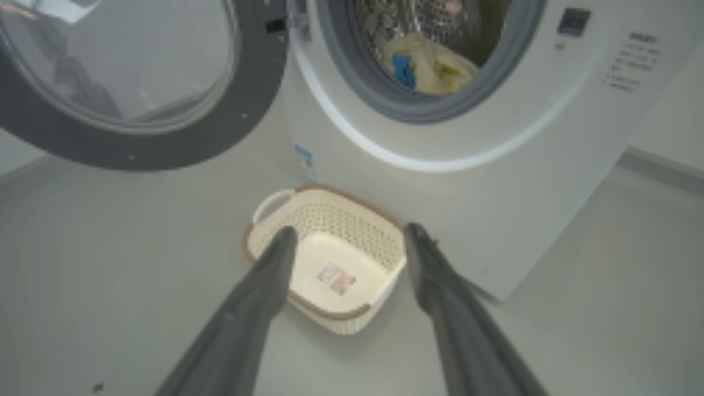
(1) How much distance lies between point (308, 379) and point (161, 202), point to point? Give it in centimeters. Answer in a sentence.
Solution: It comes to 66.2 centimetres.
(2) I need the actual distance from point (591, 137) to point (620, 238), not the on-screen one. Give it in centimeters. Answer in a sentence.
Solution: It comes to 55.4 centimetres.
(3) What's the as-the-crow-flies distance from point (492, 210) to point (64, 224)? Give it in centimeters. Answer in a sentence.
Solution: My estimate is 109.7 centimetres.
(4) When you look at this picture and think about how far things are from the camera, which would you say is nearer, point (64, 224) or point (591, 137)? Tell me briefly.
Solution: Point (591, 137).
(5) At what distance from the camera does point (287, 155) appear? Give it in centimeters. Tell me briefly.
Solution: Depth: 93.2 centimetres.
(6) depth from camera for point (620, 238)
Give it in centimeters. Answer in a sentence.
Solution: It's 62.7 centimetres away.
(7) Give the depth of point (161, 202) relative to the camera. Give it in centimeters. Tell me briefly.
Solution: Around 80.0 centimetres.
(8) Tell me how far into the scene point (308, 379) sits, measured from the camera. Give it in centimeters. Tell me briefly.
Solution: Roughly 46.0 centimetres from the viewpoint.
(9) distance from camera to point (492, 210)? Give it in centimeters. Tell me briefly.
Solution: 40.7 centimetres or so.
